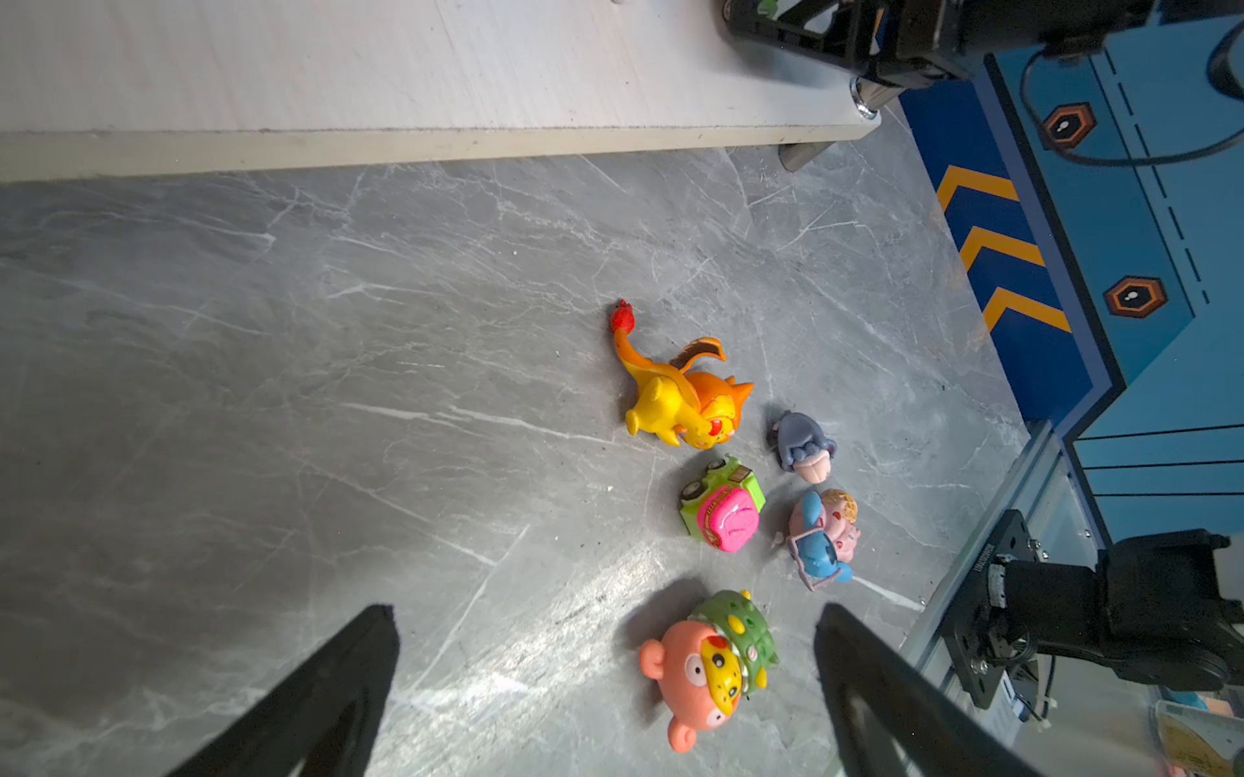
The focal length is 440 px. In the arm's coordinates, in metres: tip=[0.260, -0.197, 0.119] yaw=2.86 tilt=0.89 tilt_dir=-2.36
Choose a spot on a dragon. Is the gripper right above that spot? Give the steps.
Dragon: at (679, 404)
Going straight down, the gripper lands at: (480, 574)
Error right in the picture: about 0.083 m
Error up in the picture: about 0.071 m
Picture right, in the arm's axes = (cos(yaw), sin(yaw)) = (cos(2.86), sin(2.86)) = (-0.961, 0.278)
Picture up, in the arm's axes = (-sin(yaw), cos(yaw)) = (-0.278, -0.961)
Move = error right * picture right + error up * picture up = 0.083 * (-0.961, 0.278) + 0.071 * (-0.278, -0.961) = (-0.100, -0.045) m
New position = tip + move = (0.260, -0.197) + (-0.100, -0.045) = (0.160, -0.242) m
Distance to move = sqrt((-0.100)^2 + (-0.045)^2) = 0.110 m
Lined up (within 0.02 m)? 0.110 >= 0.02, so no
